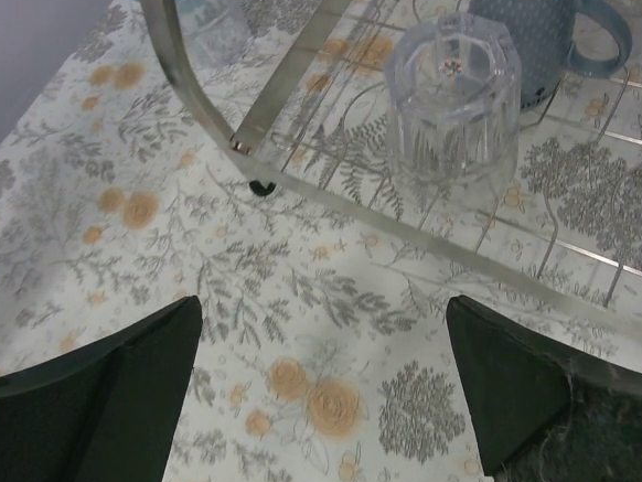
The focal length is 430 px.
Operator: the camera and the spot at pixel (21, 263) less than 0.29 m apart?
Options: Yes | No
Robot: No
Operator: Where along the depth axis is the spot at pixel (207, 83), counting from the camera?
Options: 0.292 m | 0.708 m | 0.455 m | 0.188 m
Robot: 0.455 m
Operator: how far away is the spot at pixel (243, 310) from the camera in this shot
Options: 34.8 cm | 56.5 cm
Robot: 34.8 cm
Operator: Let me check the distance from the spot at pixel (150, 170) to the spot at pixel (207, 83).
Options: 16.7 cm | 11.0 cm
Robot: 11.0 cm
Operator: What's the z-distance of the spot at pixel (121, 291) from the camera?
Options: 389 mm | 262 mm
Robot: 389 mm
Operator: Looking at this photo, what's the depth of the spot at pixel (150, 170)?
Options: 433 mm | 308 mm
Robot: 433 mm
